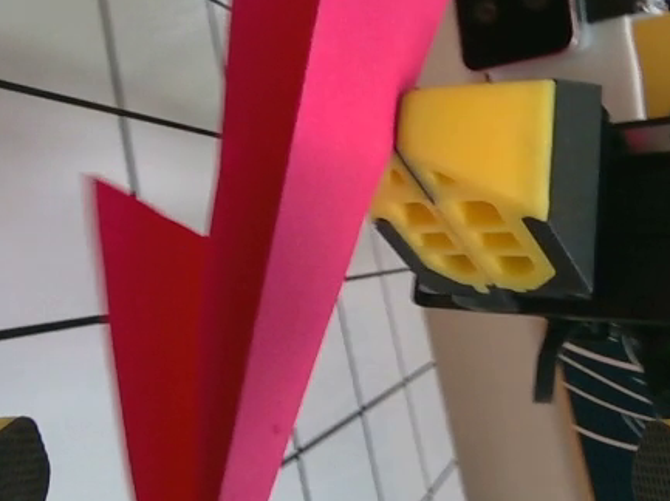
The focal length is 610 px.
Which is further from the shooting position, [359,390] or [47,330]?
[359,390]

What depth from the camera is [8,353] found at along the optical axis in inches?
8.74

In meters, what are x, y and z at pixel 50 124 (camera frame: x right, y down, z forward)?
(-0.123, -0.055, 0.260)

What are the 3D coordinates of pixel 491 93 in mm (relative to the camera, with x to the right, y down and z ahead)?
(36, -36, 139)

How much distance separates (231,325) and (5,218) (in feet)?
0.571

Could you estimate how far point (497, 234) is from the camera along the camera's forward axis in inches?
6.15

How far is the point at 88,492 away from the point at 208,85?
0.241 m

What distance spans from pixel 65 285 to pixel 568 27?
21.4 centimetres

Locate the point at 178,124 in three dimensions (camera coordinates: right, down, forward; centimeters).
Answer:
(-8.8, -7.1, 34.1)

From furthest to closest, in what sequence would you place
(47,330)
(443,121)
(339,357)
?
1. (339,357)
2. (47,330)
3. (443,121)

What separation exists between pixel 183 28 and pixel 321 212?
0.301 meters

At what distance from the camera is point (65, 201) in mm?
260

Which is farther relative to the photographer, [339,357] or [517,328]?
[517,328]

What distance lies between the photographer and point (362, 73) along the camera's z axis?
0.119m

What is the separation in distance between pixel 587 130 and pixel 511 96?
0.095 ft

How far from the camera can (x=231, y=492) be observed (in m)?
0.100

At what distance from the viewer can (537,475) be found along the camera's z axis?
2.217 ft

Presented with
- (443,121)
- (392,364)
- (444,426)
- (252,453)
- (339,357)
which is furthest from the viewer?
(444,426)

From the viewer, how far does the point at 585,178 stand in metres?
0.154

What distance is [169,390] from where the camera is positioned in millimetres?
108

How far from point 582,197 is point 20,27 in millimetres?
238

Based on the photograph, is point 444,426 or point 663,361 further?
point 444,426

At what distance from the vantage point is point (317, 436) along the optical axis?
403mm
